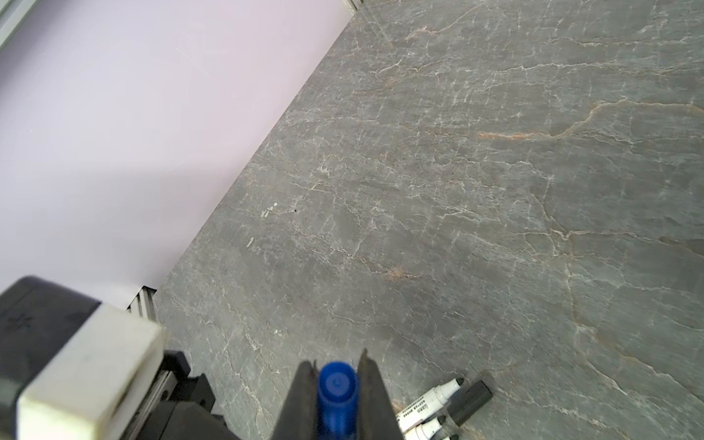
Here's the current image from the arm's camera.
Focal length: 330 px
How far does the point at x=626, y=141 lie from the point of view of this shot?
[a] 28.0 cm
[b] 15.8 cm
=> a
Could you work out the distance between the point at x=312, y=136 and the point at x=626, y=141?
[a] 65.4 cm
[b] 106.8 cm
[c] 40.1 cm
=> c
Quick one: depth of the point at x=336, y=106?
[a] 54.0 cm
[b] 27.4 cm
=> a
Find the real distance, not the image one, between the point at x=459, y=319 and the point at x=336, y=106.
[a] 37.2 cm
[b] 68.7 cm
[c] 234.4 cm
[d] 126.9 cm
=> a
If you stretched a string from the point at x=14, y=49 straight to the point at x=654, y=9, how long would it be?
[a] 51.7 cm
[b] 76.1 cm
=> b
Camera distance of the point at x=24, y=412?
[a] 7.8 cm
[b] 14.3 cm
=> a
